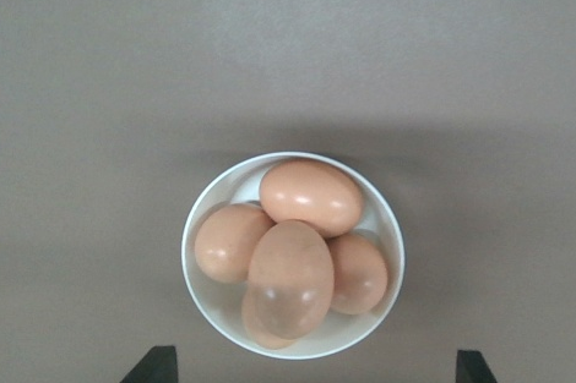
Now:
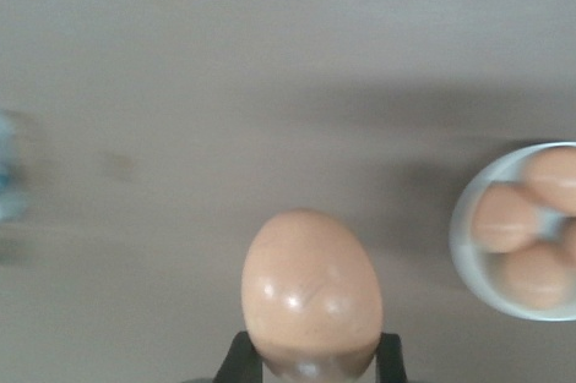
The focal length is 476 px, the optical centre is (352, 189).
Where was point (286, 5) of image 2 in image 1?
out of view
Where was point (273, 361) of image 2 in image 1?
moved
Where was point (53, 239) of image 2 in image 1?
out of view
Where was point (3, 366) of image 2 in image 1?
out of view
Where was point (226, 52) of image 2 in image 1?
out of view
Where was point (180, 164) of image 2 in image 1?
out of view
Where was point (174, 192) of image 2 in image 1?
out of view
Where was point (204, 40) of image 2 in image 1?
out of view
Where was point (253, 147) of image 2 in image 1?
out of view
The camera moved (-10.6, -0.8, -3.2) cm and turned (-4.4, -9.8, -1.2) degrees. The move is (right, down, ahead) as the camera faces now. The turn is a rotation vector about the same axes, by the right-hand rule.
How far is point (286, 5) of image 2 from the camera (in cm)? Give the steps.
In image 1: out of view, so can't triangulate
Depth by eye ~ 31.7 cm
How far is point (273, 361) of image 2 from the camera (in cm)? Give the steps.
In image 1: it moved, so can't triangulate
Depth by eye ~ 14.1 cm
